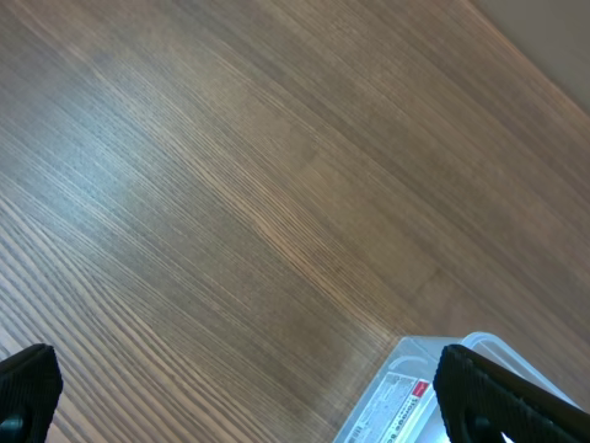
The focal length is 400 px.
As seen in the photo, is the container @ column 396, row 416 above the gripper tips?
no
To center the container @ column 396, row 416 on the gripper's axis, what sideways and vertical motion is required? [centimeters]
right 10.3 centimeters / down 17.4 centimeters
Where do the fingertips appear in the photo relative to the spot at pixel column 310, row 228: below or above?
below
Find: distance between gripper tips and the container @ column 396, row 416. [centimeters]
23.6 centimeters
